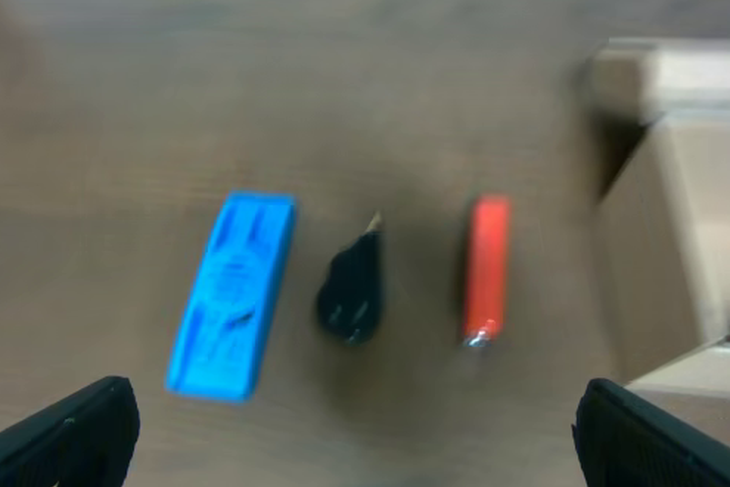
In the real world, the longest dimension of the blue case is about 149 mm.
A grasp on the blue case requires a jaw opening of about 55 mm.
